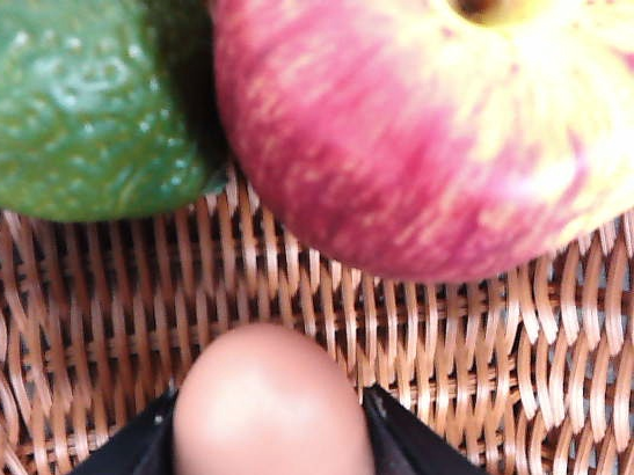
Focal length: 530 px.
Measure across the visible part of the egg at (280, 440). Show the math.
Real span ≈ 3.9 cm
Edges: (174, 440), (369, 440)
Span in pixels = 369 − 174 = 195 px
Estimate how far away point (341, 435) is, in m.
0.100
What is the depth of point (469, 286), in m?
0.132
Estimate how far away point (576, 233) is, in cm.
7.0
